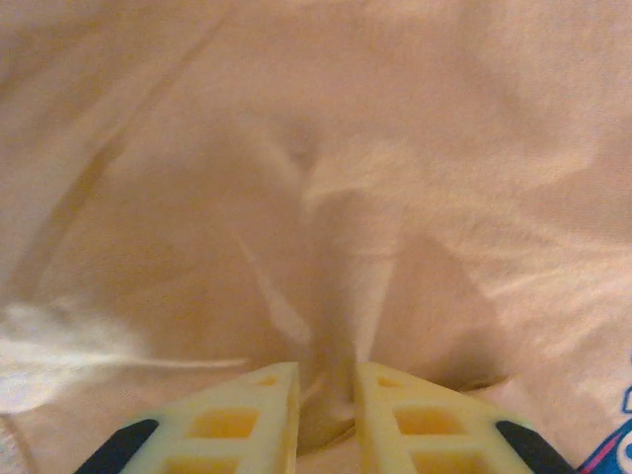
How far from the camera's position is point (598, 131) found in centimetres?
8.6

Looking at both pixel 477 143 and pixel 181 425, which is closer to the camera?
pixel 181 425

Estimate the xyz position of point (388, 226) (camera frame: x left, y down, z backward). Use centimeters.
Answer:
(-1.6, -0.3, -9.1)

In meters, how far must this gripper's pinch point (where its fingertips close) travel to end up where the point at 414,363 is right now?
0.02

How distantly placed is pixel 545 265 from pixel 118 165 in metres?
0.10

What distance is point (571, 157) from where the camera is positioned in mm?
88

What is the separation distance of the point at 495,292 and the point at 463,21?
62 millimetres

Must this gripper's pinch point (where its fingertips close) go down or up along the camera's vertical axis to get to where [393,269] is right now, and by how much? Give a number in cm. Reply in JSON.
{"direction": "up", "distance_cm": 2.7}

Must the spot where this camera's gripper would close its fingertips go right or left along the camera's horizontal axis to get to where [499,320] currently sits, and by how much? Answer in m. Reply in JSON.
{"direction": "right", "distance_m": 0.043}

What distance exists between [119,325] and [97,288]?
0.01 m

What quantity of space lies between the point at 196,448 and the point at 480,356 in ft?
0.23

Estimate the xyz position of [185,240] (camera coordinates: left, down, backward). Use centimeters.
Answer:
(3.2, 0.1, -9.3)

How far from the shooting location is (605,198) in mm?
89

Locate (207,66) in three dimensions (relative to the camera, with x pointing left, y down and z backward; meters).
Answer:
(0.025, -0.037, -0.084)

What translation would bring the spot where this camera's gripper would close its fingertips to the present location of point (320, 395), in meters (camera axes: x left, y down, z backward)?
(0.001, 0.006, -0.007)

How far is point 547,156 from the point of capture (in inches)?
3.45

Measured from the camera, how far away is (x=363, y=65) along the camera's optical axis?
8.4 cm

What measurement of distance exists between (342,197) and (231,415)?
5.1 centimetres

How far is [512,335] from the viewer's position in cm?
9.7

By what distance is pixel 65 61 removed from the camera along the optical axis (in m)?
0.09

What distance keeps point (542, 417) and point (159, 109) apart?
0.12 meters

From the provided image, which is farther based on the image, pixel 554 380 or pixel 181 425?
pixel 554 380

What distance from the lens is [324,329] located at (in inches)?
3.82

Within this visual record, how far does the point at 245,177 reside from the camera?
3.52 inches
